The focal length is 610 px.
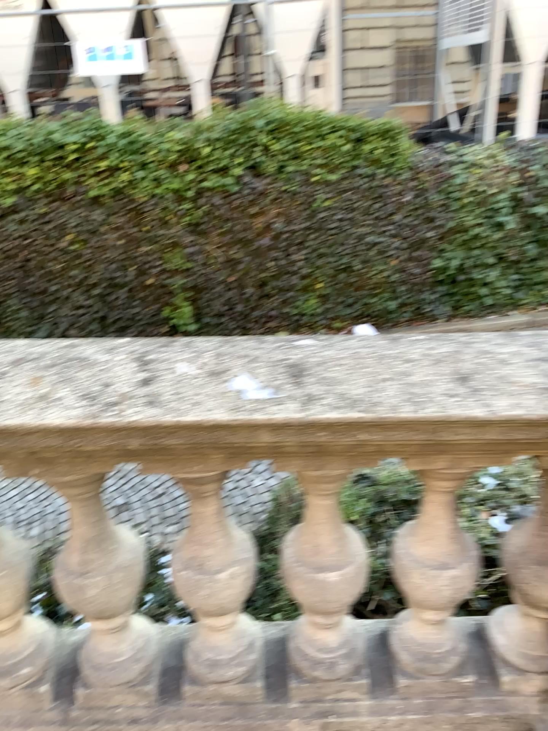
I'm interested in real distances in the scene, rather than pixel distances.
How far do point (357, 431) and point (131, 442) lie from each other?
0.39 m

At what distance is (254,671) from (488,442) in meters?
0.88

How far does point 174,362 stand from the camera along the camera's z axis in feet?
3.74

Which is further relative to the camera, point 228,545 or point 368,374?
point 228,545

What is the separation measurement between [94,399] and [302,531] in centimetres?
57

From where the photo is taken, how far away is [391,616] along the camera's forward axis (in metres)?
1.92

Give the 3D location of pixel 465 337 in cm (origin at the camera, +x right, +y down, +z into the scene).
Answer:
(40, -4, 125)

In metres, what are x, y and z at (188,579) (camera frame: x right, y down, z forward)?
(-0.19, 0.49, 1.33)

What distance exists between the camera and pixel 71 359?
1.15m

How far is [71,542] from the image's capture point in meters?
1.33

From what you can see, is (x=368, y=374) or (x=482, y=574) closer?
(x=368, y=374)

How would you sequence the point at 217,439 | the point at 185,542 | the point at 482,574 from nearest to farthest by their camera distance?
1. the point at 217,439
2. the point at 185,542
3. the point at 482,574

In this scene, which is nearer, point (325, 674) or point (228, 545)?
point (228, 545)

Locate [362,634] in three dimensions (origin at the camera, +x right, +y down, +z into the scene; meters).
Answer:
(0.23, 0.72, 1.58)

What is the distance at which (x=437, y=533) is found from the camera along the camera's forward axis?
135cm

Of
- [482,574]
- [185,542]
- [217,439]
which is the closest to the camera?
[217,439]

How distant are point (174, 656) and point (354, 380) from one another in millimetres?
901

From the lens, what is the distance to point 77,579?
133 cm

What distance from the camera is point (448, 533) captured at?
136 cm

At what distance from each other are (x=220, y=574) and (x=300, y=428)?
50 centimetres

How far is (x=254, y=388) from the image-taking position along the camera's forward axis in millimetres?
1065

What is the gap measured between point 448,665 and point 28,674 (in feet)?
3.35

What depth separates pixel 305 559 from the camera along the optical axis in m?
1.35
